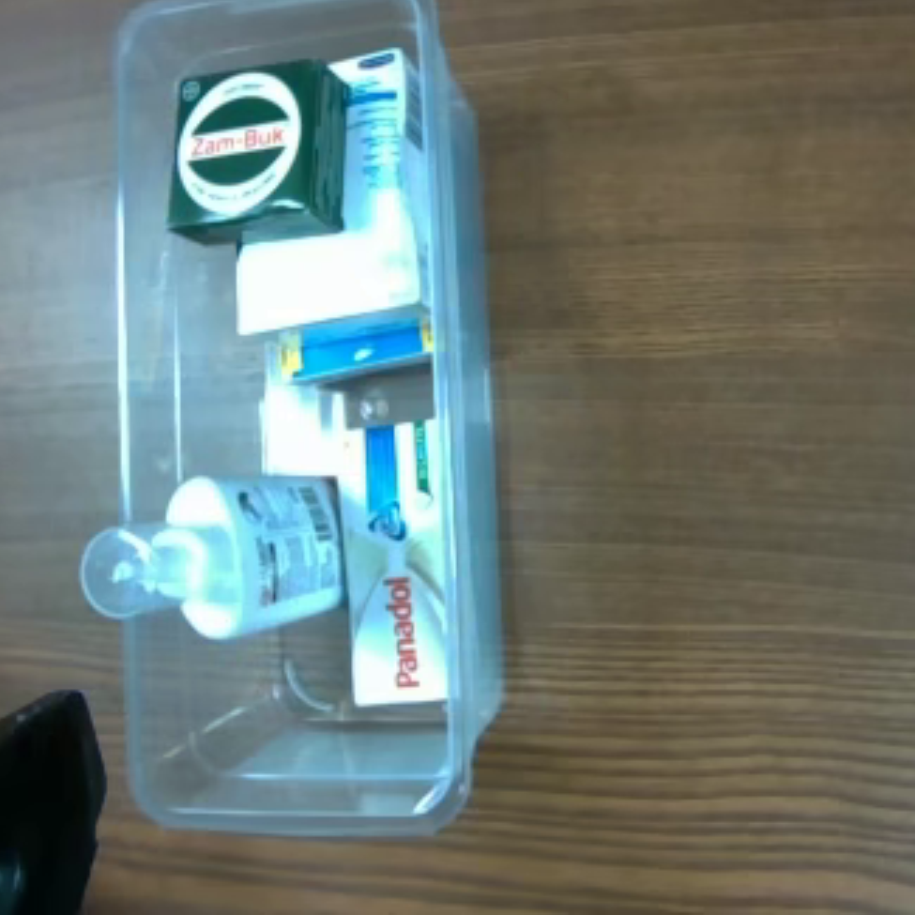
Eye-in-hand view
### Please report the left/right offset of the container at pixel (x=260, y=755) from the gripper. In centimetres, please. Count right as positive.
-12.9

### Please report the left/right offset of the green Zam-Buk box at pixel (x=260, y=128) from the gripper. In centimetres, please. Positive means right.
-11.5

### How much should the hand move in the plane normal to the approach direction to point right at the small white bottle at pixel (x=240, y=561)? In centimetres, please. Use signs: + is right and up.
-11.9, -12.1

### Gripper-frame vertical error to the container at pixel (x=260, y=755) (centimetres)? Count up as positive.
-22.4

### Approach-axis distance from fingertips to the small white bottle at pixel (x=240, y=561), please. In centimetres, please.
20.9

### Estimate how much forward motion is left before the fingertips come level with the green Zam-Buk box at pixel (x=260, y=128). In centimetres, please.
28.4

